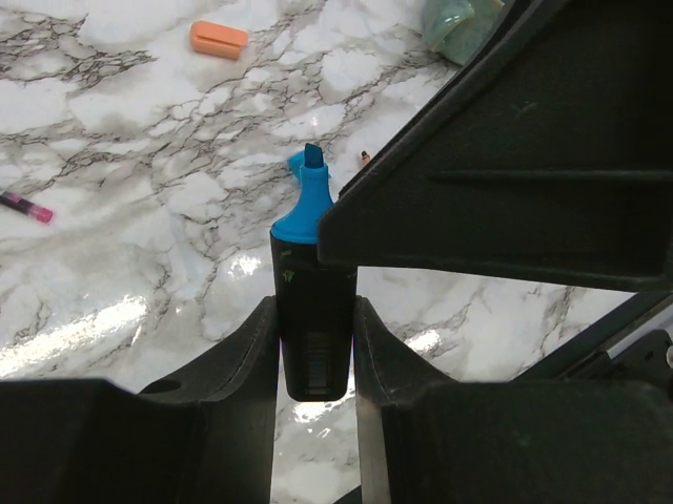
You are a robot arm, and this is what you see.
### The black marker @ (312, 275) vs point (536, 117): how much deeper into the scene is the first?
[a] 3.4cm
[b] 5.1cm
[a]

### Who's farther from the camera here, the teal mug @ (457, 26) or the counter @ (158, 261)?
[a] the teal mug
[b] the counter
[a]

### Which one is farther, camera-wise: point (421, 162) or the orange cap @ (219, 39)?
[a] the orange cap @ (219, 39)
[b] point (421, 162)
[a]

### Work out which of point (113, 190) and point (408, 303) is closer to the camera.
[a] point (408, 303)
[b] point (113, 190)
[b]

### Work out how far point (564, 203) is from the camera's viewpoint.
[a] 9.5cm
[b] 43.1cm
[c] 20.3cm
[a]

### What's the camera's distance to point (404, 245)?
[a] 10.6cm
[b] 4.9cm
[a]

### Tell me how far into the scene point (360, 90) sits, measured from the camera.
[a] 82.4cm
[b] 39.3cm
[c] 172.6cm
[b]

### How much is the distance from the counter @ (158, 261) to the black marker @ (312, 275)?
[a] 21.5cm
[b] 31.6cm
[a]

